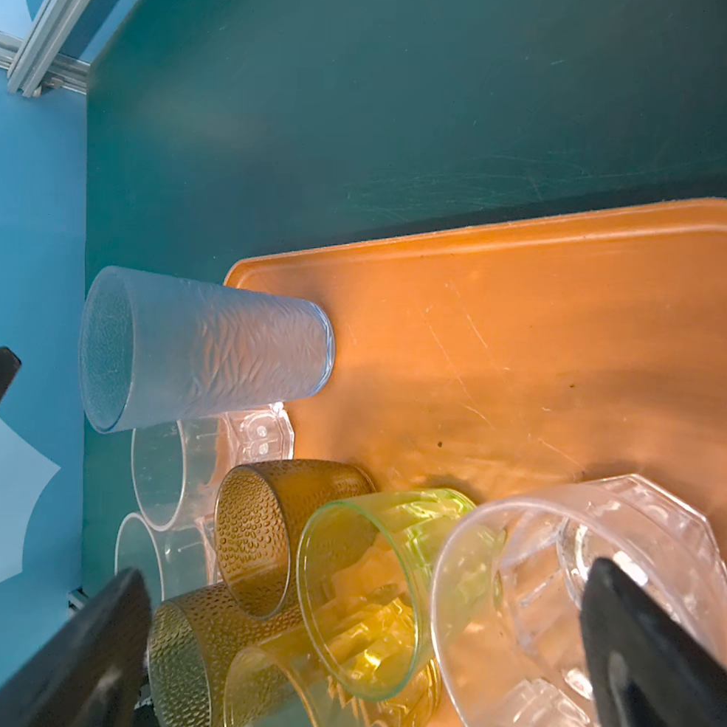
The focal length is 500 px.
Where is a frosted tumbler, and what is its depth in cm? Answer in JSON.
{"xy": [189, 348], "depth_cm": 25.9}
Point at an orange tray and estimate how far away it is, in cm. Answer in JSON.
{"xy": [573, 348], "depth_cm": 23.0}
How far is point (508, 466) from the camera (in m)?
0.25
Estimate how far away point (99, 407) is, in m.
0.27
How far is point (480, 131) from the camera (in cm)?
27.5
